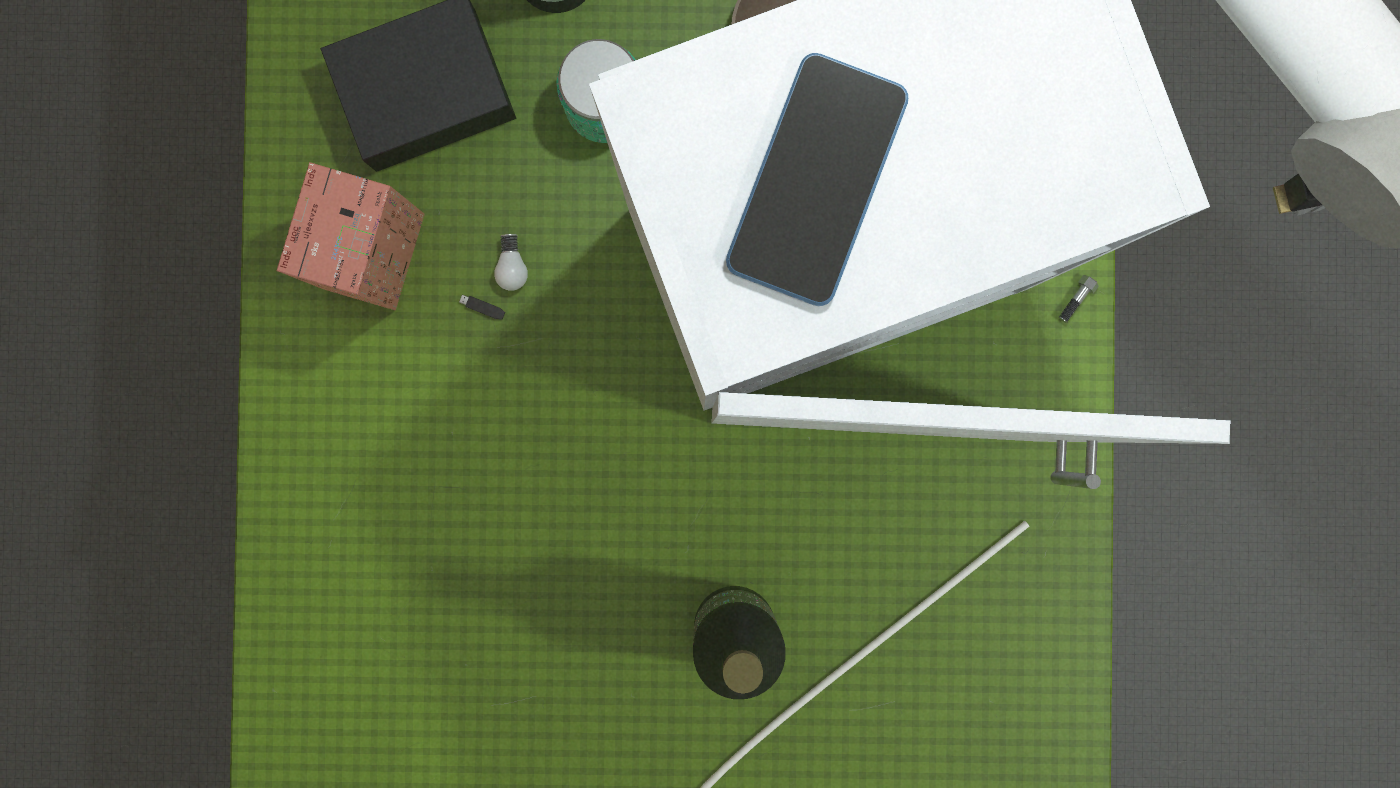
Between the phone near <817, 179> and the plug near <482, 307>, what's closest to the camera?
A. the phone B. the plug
A.

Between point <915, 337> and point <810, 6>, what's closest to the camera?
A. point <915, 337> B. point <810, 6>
B.

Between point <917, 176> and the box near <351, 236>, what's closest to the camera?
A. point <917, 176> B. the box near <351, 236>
A.

